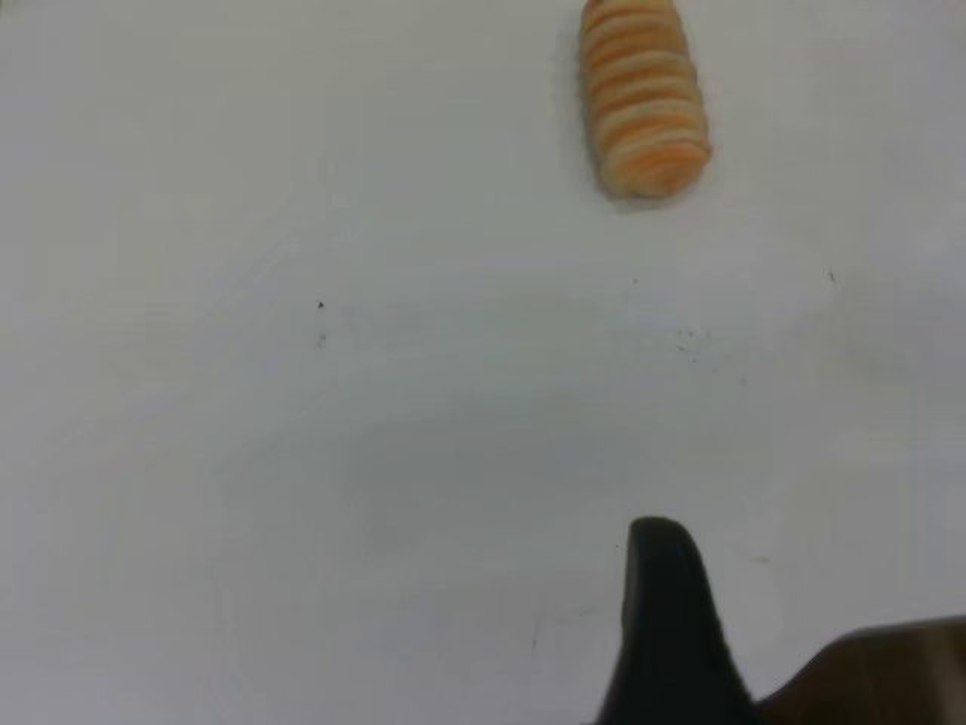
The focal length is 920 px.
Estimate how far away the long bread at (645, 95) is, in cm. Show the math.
Real size ≈ 6.5 cm
Edges: (582, 107), (698, 87)
Apparent size = sqrt((698 - 582)^2 + (107 - 87)^2) = 118 px
Depth = focal length * real size / apparent size = 920 * 6.5 / 118 = 50.7 cm
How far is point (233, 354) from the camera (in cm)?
48.7
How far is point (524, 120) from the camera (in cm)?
55.2
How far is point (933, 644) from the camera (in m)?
0.408
